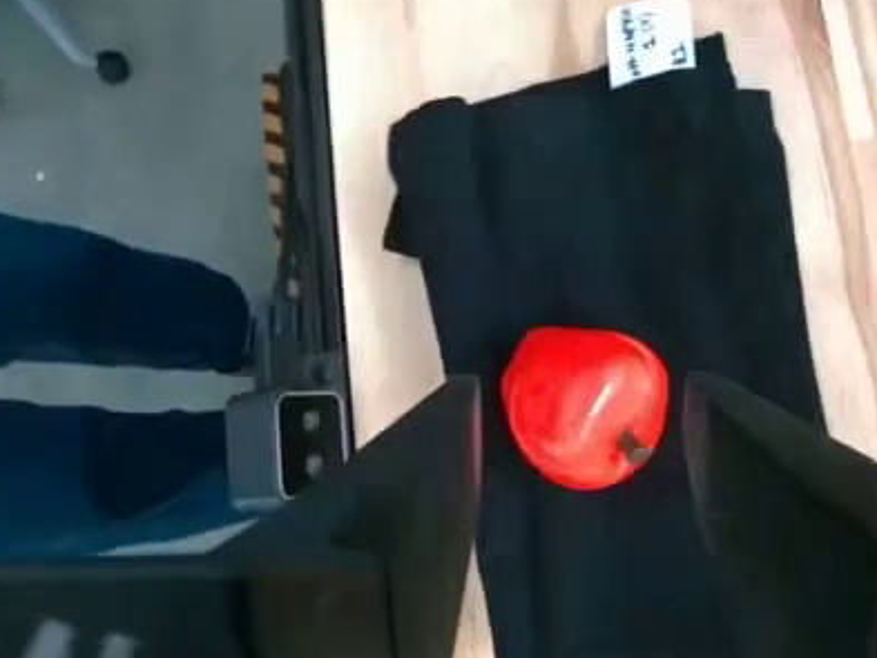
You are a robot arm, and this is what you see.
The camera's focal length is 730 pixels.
Side to side, the width of the red fruit is about 5.9cm.
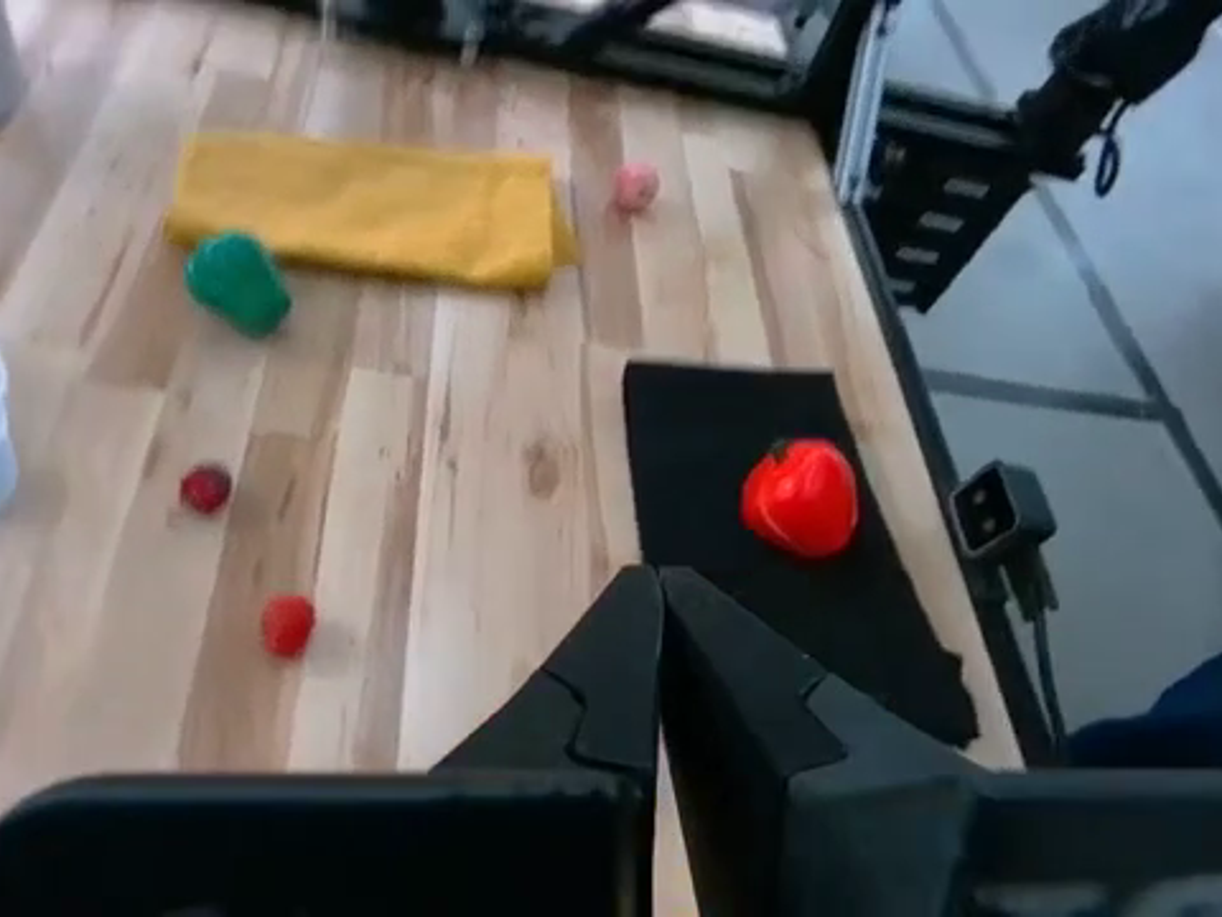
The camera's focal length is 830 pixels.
Side to side, the width of the strawberry toy is about 6.2cm.
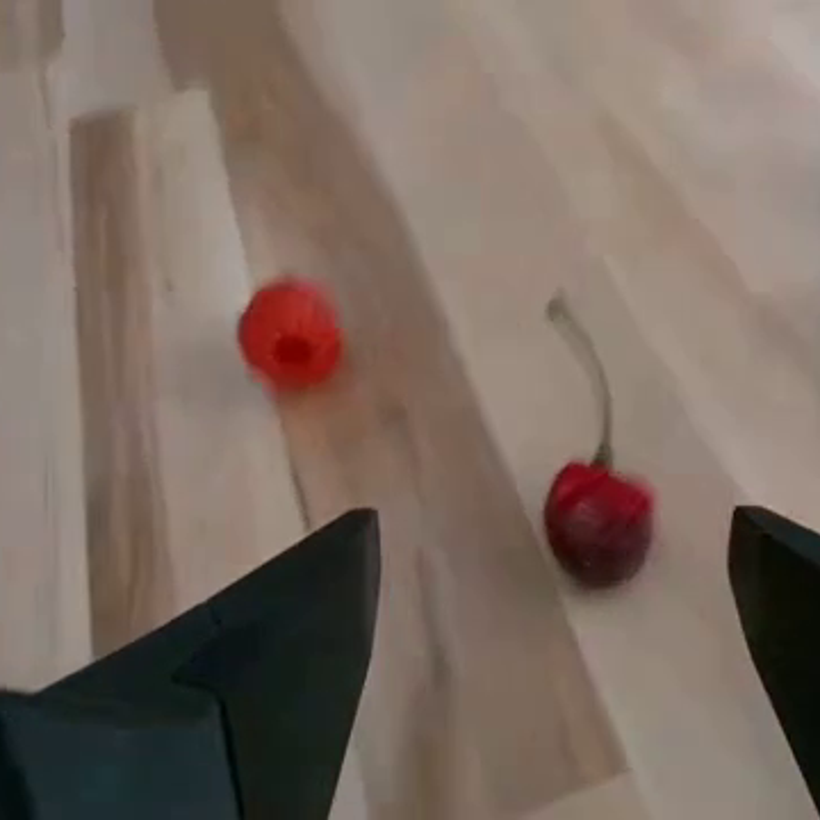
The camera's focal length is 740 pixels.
Side to side, the width of the small round red berry is about 2.1cm.
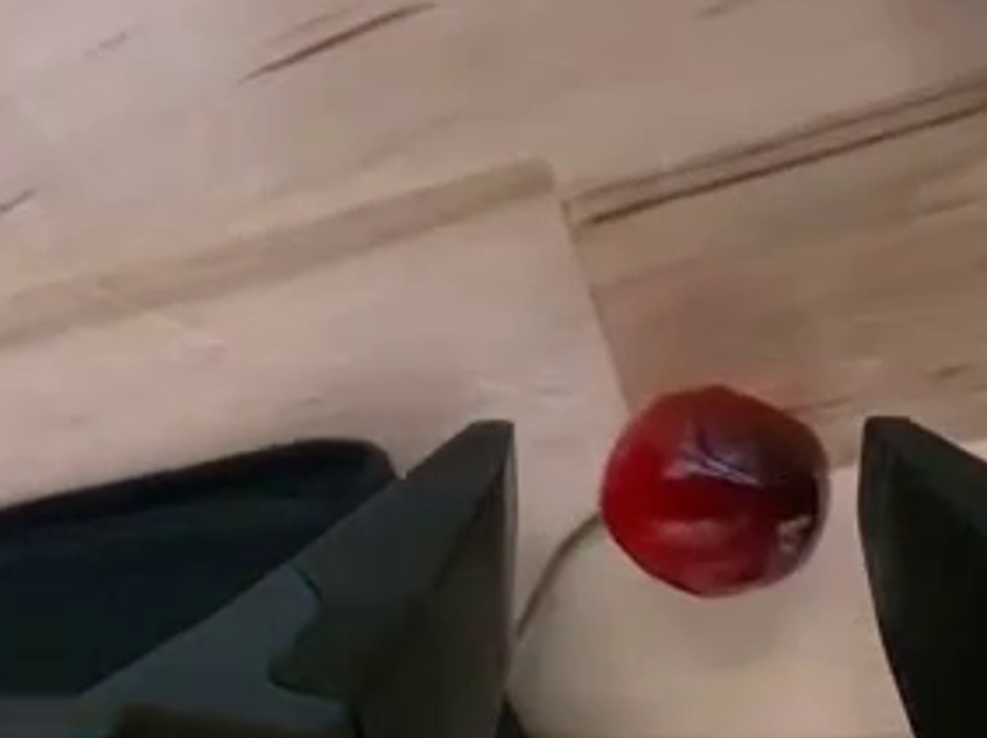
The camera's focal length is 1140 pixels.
Side to side, the width of the small dark red berry is about 2.2cm.
